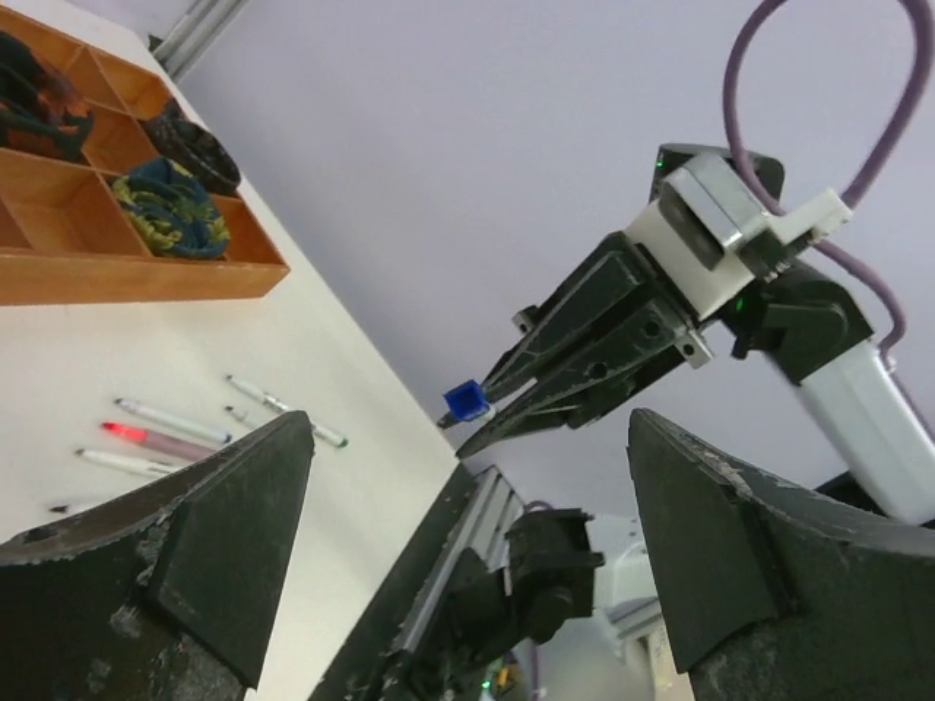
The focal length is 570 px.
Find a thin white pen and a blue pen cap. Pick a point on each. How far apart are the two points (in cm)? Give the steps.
Thin white pen: pixel (138, 466), depth ≈ 35.1 cm
Blue pen cap: pixel (465, 400), depth ≈ 22.1 cm
Difference across the image ≈ 21.3 cm
Depth difference = 35.1 − 22.1 = 13.0 cm
Straight-line distance = √(difference across the image² + depth difference²) = √(21.3² + 13.0²) = 25.0 cm
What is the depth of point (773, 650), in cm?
7.6
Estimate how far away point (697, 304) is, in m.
0.276
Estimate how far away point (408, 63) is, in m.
0.730
